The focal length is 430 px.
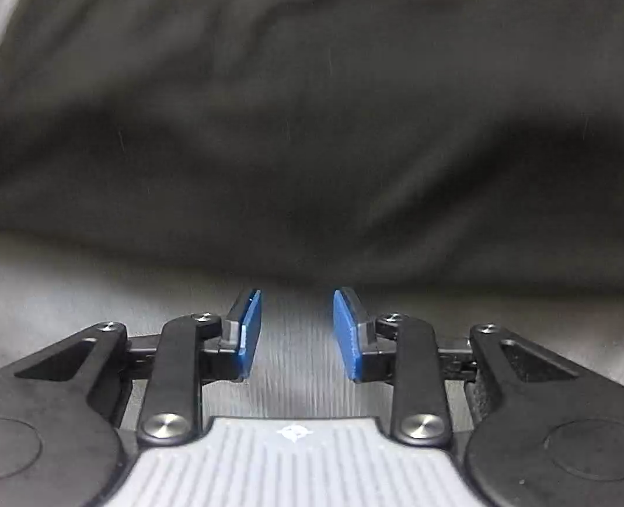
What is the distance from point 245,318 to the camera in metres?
0.11

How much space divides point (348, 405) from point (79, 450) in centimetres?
13.5

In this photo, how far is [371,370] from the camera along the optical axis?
100mm

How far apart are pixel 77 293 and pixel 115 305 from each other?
2.8cm

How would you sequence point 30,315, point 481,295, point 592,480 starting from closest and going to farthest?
point 592,480 → point 481,295 → point 30,315

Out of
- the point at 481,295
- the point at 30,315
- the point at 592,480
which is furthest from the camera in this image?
the point at 30,315

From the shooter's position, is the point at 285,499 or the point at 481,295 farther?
the point at 481,295

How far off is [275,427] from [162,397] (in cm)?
2.0

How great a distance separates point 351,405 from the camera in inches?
6.85

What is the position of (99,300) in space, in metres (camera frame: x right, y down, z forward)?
(-0.112, 0.027, 0.216)

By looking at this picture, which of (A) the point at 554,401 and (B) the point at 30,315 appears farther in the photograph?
(B) the point at 30,315

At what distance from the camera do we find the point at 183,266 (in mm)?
208

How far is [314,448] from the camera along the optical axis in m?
0.06

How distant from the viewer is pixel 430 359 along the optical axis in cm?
8.3

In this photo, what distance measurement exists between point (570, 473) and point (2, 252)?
306 mm

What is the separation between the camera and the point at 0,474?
4.3cm

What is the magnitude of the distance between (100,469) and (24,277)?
0.23 meters

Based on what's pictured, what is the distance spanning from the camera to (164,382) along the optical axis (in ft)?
0.24

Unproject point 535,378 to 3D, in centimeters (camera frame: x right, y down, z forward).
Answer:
(4.5, 2.6, 7.9)

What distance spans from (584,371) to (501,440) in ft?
0.09

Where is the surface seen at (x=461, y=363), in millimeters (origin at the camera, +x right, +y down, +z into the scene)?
(33, 25, 91)

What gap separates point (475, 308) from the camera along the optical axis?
0.17 metres
